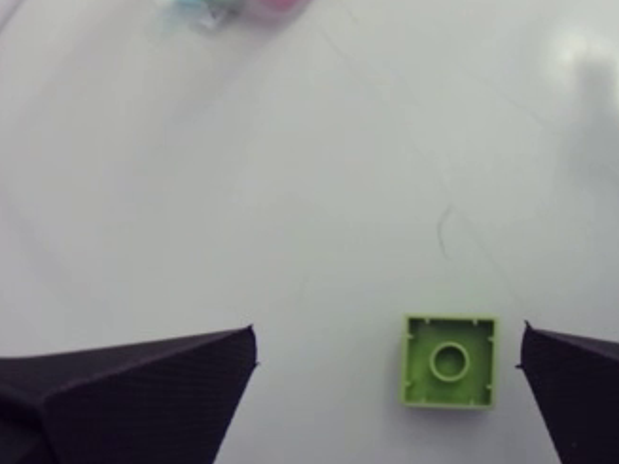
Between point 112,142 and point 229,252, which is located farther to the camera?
point 112,142

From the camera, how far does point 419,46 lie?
0.185 m

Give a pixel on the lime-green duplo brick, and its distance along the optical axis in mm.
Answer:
(449, 364), 135 mm

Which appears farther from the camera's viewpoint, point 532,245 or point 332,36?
point 332,36

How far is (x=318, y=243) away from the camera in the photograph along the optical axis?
7.05 inches

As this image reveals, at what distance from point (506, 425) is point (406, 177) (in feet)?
0.351

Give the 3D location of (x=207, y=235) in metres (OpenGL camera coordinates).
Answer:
(-0.049, -0.002, -0.200)

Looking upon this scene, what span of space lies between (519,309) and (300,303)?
0.088 meters

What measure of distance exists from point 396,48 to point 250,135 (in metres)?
0.082

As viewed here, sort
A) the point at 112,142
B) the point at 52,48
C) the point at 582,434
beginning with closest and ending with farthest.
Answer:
the point at 582,434, the point at 112,142, the point at 52,48

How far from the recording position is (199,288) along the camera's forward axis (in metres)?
0.195

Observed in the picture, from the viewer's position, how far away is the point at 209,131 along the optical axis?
8.45 inches

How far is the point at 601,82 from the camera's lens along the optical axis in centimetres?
15.0

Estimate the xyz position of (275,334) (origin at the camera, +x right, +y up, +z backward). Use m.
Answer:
(-0.015, -0.043, -0.177)

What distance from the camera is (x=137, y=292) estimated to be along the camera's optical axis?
20.9cm

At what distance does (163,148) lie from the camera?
0.734 feet

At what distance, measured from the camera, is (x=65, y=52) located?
302mm

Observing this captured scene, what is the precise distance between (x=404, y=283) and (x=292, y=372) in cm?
5.9
